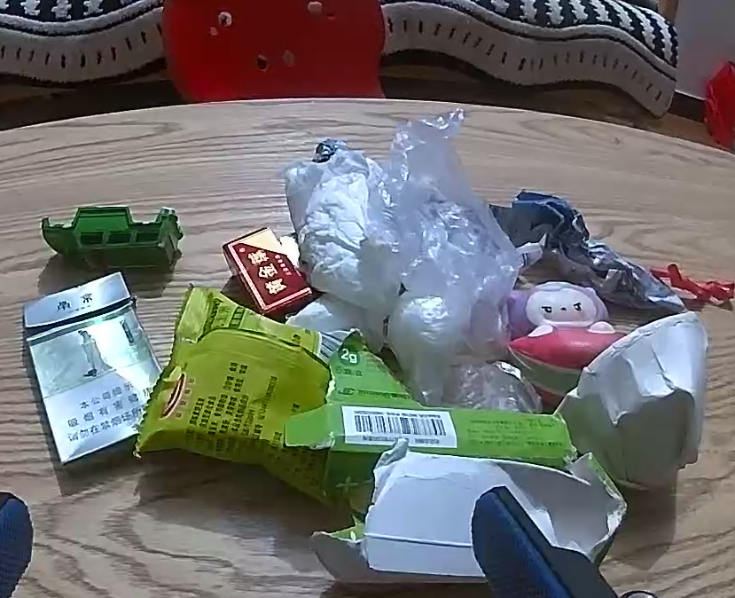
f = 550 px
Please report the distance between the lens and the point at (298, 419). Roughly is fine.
Estimated at 189 mm.
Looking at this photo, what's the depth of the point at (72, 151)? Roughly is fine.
Somewhere near 373 mm.
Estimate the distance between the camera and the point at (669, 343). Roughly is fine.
Roughly 203 mm.
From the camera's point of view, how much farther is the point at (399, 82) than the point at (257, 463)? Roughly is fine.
The point at (399, 82) is farther by 816 mm.
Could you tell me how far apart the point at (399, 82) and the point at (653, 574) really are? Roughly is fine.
My estimate is 972 mm.
